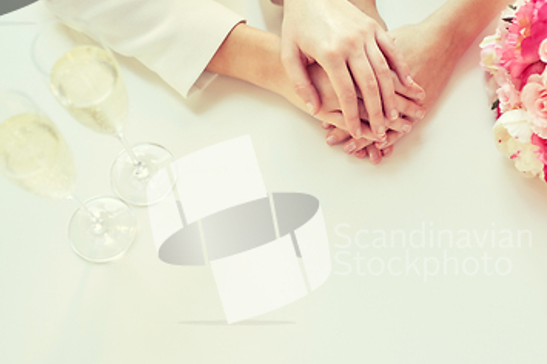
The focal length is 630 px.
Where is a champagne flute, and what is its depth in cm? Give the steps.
Position in the image: (100, 107)
Edge pixels: (48, 25), (161, 199)
Apparent span = √((161 - 48)² + (199 - 25)²) = 207 px
Real span ≈ 17.5 cm
Depth = focal length × real span / apparent span = 630 × 17.5 / 207 = 53.3 cm
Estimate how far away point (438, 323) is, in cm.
59.2
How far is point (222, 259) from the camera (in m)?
0.62
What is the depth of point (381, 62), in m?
0.61
